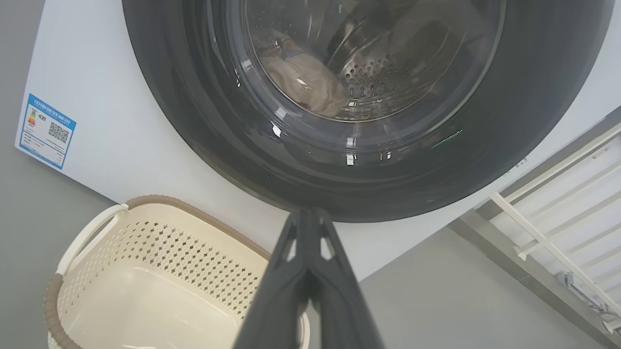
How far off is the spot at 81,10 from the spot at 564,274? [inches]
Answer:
91.0
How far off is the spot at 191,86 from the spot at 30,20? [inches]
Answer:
23.5
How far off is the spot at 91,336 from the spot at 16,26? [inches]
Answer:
25.0
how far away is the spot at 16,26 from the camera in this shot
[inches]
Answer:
25.0
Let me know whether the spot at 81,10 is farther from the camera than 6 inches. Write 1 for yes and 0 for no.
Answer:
1
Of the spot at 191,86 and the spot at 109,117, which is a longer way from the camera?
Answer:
spot at 109,117
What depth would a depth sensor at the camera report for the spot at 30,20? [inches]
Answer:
26.4
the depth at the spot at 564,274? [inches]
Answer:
68.2
